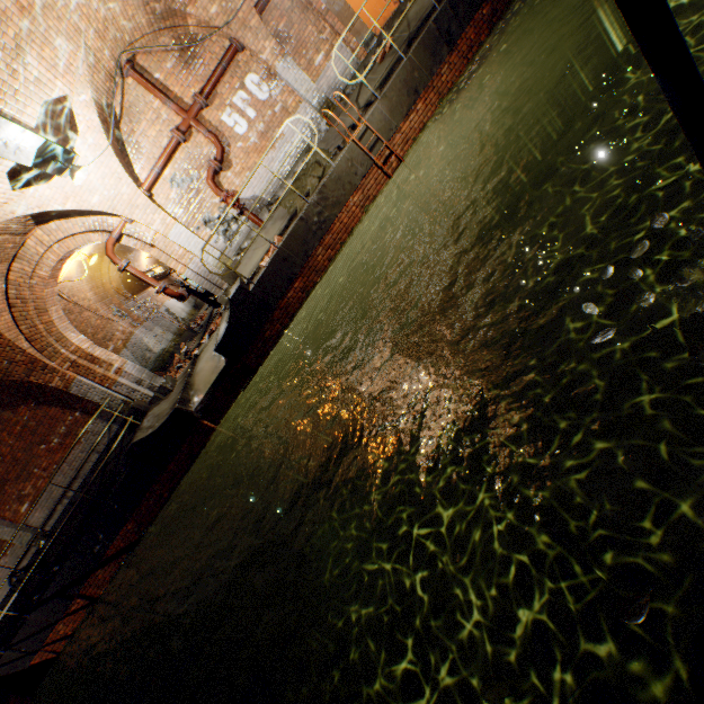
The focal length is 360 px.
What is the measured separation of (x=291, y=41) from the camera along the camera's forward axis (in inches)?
360

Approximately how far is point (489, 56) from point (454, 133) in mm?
1804

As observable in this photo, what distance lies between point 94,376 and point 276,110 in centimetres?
872

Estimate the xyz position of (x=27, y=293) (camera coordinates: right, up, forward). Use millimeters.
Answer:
(-8075, 1452, 9021)

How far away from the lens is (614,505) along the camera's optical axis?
206 inches

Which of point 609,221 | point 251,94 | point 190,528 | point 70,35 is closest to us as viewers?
point 70,35

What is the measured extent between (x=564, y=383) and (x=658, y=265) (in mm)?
2640

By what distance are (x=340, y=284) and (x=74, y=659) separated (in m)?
12.6

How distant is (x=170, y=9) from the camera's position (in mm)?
7552

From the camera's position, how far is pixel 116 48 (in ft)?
24.9

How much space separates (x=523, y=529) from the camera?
5.93m

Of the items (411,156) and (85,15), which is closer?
(85,15)

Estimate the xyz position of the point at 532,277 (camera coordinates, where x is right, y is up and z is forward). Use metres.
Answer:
(4.32, 1.78, 8.62)

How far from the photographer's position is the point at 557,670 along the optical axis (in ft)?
15.7

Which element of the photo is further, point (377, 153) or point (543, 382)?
point (377, 153)

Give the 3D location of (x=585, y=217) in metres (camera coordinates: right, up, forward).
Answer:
(5.40, 3.10, 8.32)

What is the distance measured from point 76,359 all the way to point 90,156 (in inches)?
203

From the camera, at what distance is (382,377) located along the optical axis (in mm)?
10127

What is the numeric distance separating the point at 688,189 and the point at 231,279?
33.7ft

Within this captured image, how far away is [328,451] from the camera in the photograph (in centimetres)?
1036

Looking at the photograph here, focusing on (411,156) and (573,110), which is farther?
(573,110)

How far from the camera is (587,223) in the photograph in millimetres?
8198

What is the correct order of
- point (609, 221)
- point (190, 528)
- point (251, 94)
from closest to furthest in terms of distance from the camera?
point (609, 221) < point (251, 94) < point (190, 528)
